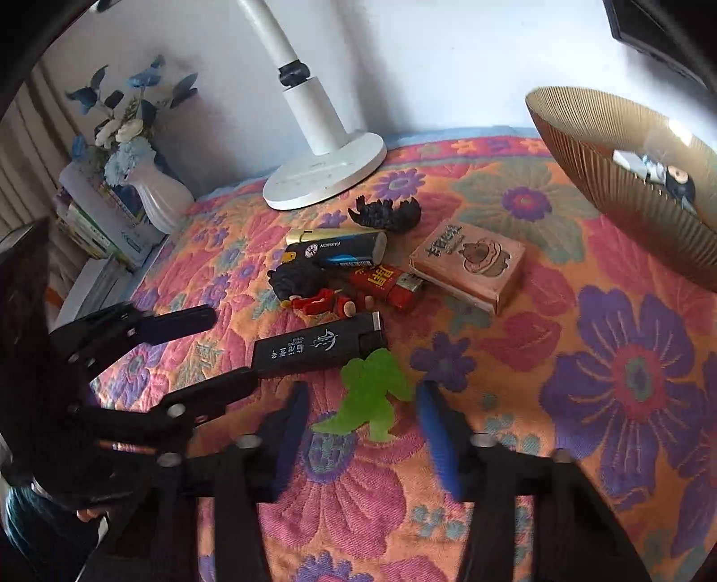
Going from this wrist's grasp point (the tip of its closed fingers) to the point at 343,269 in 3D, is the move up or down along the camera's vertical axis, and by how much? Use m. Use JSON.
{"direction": "up", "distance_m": 0.067}

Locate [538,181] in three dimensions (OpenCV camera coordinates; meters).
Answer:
(0.148, -0.113, 0.175)

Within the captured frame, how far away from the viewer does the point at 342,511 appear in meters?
0.104

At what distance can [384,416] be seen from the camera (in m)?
0.114

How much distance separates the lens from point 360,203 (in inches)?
7.28

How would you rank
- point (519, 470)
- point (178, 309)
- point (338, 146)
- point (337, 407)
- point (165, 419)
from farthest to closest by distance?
point (338, 146) → point (178, 309) → point (337, 407) → point (165, 419) → point (519, 470)

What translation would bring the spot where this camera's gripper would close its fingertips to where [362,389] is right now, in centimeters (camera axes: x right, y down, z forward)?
(-0.1, -0.5, -1.2)

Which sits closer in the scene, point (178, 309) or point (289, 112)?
point (178, 309)

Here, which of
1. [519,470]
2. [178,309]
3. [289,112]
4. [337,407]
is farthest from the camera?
[289,112]

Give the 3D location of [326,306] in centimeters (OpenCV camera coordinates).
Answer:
(-2.0, -0.6, 15.5)

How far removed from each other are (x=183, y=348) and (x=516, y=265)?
0.845 ft

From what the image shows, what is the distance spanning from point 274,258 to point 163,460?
193mm

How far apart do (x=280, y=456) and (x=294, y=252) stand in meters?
0.152

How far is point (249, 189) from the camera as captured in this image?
347 mm

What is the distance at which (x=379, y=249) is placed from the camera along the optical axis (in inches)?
6.35

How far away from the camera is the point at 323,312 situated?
0.515 feet

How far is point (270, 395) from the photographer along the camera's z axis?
0.499 feet

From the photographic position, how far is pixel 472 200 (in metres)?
0.187

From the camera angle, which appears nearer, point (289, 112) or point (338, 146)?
point (338, 146)

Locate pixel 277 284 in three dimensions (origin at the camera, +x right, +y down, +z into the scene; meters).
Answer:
(-0.053, -0.020, 0.166)

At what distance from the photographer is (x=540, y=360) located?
0.111 m

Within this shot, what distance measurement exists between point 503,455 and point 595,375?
0.246 feet

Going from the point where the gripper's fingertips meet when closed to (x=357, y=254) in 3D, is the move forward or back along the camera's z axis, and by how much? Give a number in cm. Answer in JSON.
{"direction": "forward", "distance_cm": 3.2}

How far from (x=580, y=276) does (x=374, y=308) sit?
0.127 metres

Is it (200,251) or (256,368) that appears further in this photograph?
(200,251)

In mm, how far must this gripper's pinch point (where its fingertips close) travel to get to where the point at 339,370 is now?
24

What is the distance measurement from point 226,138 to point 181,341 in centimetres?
38.9
